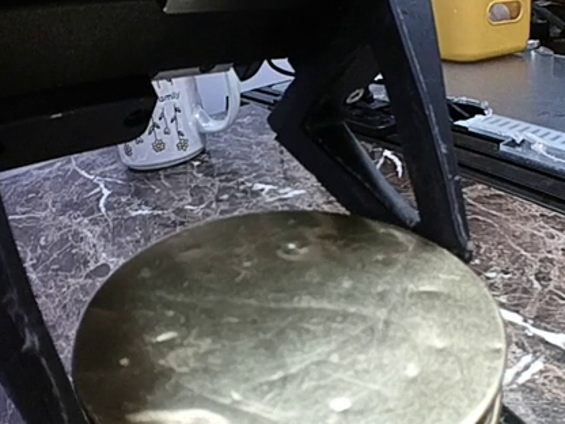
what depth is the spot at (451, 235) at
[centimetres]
10.5 cm
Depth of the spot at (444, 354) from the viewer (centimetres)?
7.3 cm
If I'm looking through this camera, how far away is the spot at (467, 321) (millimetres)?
79 mm
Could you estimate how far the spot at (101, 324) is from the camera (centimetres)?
8.2 cm
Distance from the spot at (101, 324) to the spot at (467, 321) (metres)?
0.068 m
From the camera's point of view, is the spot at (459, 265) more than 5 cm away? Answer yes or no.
Yes
